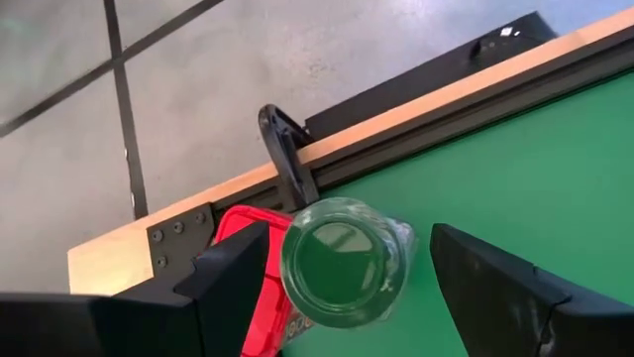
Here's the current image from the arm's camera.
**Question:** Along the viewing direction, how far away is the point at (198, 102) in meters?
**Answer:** 1.39

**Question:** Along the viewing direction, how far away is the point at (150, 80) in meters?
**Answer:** 1.53

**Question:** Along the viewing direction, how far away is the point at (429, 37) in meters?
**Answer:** 1.11

